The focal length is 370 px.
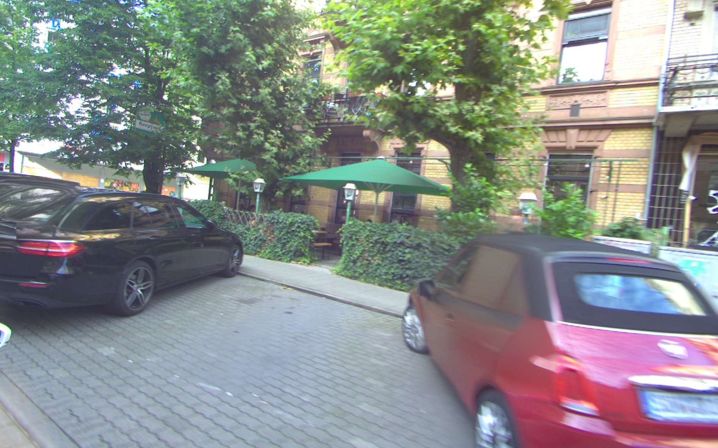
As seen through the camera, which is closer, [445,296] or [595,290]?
[595,290]

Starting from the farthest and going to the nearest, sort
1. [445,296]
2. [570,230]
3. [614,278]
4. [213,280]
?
[213,280] > [570,230] > [445,296] > [614,278]

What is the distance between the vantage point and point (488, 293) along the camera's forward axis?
9.00 feet

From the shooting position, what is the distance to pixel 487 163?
818cm

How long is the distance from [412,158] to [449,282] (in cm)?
818

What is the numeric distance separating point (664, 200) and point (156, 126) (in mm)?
15935

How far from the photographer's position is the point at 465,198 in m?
7.19

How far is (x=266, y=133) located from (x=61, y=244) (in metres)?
7.91

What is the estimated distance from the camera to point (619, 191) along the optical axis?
30.4 ft

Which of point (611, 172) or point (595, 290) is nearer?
point (595, 290)

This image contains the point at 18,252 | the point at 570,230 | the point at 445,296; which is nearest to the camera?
the point at 445,296

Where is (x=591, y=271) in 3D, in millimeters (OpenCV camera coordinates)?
(1405, 277, 2240)

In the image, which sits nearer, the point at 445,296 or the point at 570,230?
the point at 445,296

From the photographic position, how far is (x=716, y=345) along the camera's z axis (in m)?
2.00

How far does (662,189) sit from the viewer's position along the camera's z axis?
28.4 ft

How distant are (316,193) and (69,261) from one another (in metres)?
11.1

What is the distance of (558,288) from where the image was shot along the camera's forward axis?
7.12 ft

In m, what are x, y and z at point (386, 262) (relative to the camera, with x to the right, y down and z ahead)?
(0.61, 0.82, 8.15)

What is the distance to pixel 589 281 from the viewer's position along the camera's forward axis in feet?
7.07

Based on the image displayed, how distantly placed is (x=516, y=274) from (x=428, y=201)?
966 cm

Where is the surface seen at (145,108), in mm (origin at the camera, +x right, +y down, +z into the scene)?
(-6762, -3511, 12012)

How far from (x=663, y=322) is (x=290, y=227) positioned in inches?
338

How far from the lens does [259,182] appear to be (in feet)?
35.4
